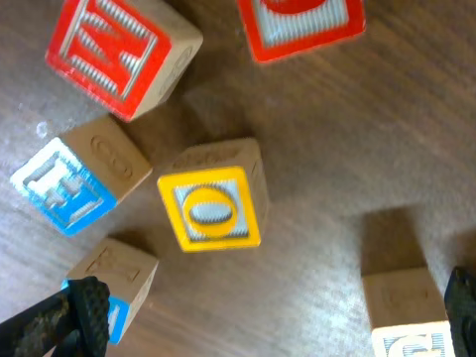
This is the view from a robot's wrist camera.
How far does the hand have to reach forward to get level with the blue block at column 54, row 179?
Approximately 2.9 cm
What's the spacing between the jaw tips and the cube at column 84, row 172?
Approximately 7.2 cm
For the next grasp on the blue block at column 54, row 179, shift left or shift right?
Left
